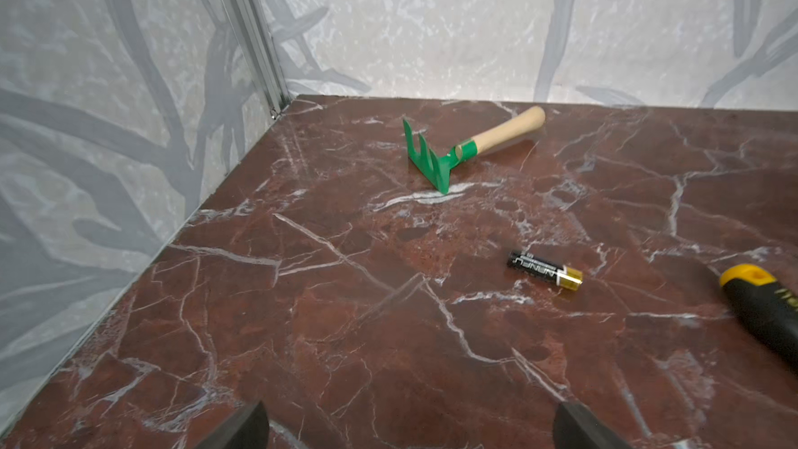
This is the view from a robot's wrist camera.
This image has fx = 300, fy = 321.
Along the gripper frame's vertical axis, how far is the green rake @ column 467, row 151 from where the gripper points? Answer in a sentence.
The up/down move of the end effector in its own frame that lines it up with the green rake @ column 467, row 151 is 3.2 cm up.
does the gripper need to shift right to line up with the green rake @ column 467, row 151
yes
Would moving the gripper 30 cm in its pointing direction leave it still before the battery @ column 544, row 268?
no
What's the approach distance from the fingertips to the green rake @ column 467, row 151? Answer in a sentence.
The gripper's remaining advance to be level with the green rake @ column 467, row 151 is 24.9 cm.
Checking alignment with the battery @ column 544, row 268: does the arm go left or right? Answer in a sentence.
The battery @ column 544, row 268 is positioned to the gripper's right.
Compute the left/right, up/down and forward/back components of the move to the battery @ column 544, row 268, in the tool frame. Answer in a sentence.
The hand-frame displacement from the fingertips to the battery @ column 544, row 268 is 9.6 cm right, 2.1 cm down and 12.2 cm forward.
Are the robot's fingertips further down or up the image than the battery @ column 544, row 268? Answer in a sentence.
The robot's fingertips are further down in the image.
